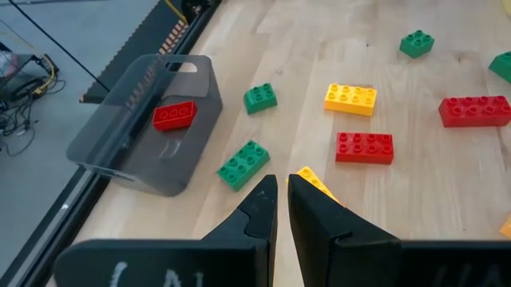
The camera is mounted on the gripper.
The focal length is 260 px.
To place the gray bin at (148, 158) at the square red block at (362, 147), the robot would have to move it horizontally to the right in the image.
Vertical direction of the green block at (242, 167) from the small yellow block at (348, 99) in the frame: down
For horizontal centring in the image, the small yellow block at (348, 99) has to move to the left.
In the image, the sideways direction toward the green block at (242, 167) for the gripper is left.
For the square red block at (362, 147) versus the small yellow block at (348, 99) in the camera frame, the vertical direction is down.
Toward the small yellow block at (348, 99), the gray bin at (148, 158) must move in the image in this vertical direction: up.
